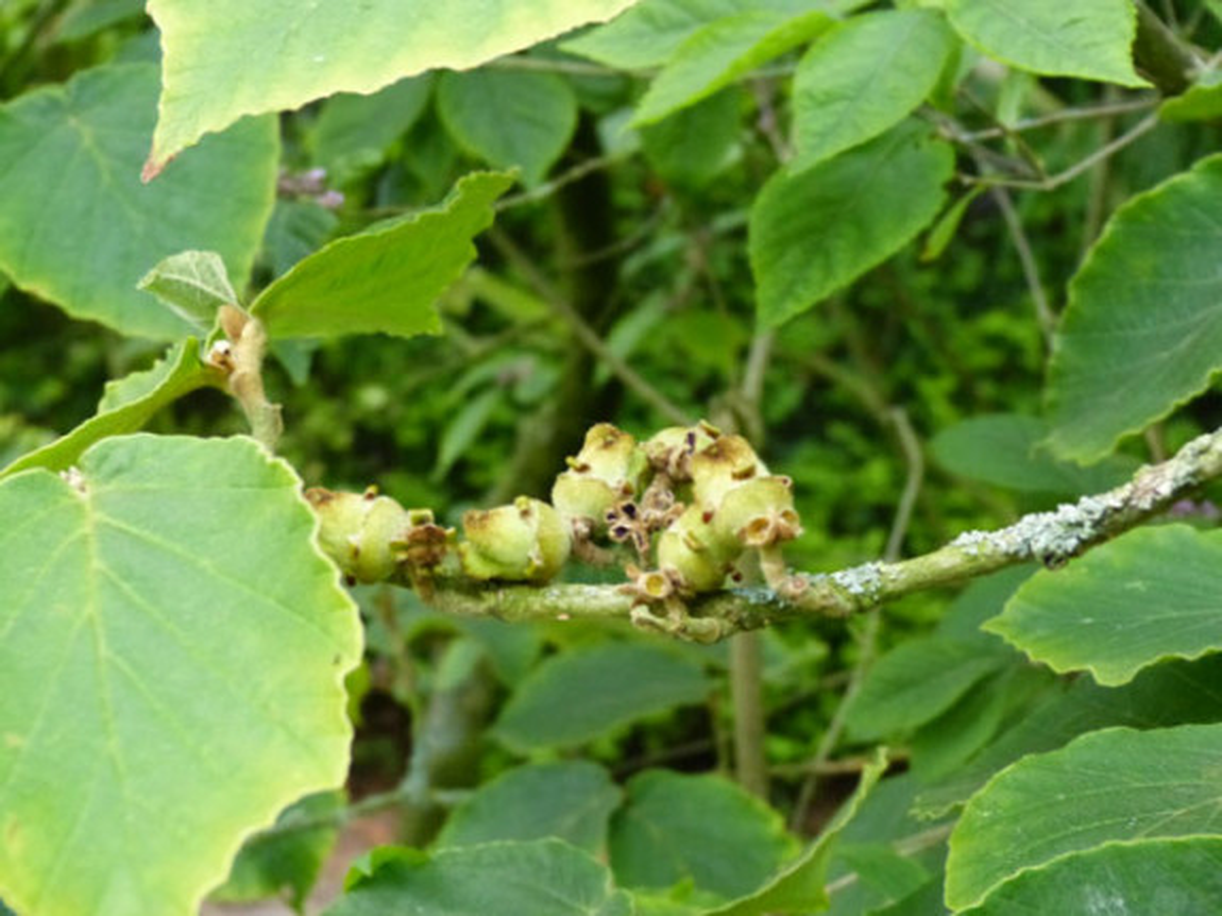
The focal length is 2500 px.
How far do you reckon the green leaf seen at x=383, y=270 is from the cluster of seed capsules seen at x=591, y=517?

0.040 m

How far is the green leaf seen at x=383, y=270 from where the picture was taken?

0.288 m

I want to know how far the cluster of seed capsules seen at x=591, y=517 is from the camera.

0.273 m

